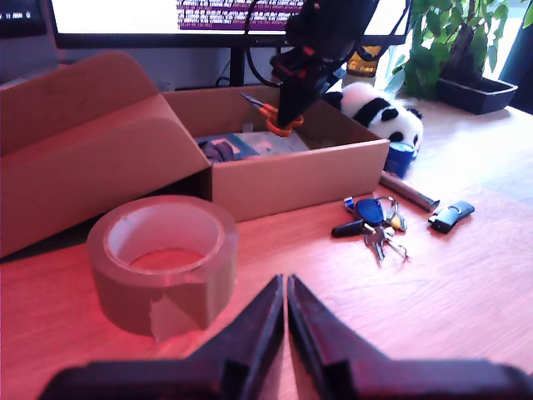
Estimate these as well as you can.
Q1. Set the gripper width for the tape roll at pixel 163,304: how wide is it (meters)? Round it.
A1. 0.10 m

